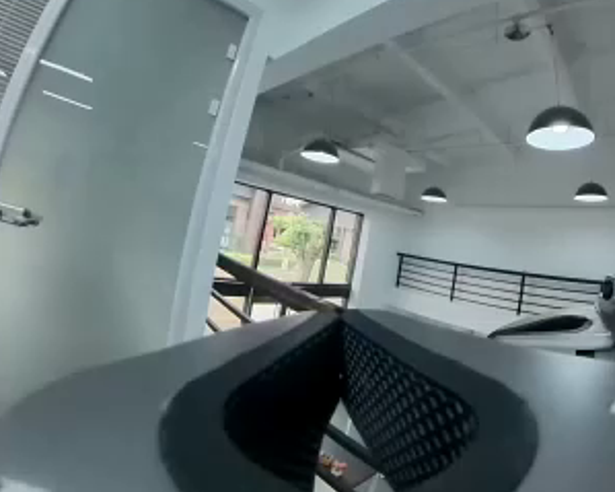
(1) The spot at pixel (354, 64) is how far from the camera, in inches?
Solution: Its depth is about 129.2 in.
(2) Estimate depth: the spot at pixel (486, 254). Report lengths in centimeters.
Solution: Depth: 581.7 cm.
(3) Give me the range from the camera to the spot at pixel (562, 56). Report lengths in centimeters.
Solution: The camera is 224.9 cm from the spot at pixel (562, 56).
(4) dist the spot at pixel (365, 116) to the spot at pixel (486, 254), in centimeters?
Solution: 382.5 cm
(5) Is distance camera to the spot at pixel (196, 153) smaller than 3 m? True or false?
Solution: true
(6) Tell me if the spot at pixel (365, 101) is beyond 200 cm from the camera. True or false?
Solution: true
